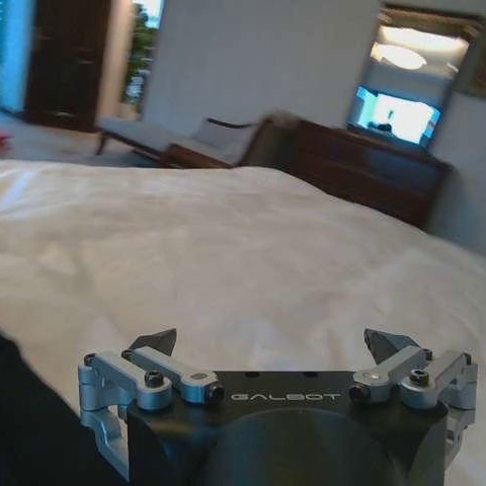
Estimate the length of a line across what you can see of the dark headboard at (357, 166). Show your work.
Actual span ≈ 110.3 cm
Endpoints: (295, 143), (436, 196)
Apparent span = √((436 − 295)² + (196 − 143)²) = 151 px
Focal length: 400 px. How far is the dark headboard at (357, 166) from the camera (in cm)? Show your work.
Distance = focal length × actual span ÷ apparent span = 400 × 110.3 ÷ 151 = 292.2 cm
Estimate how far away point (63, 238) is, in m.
0.492
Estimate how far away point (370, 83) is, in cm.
317.4
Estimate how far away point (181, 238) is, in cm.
60.3
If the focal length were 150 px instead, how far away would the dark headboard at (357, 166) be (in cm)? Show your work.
Distance = focal length × actual span ÷ apparent span = 150 × 110.3 ÷ 151 = 109.6 cm
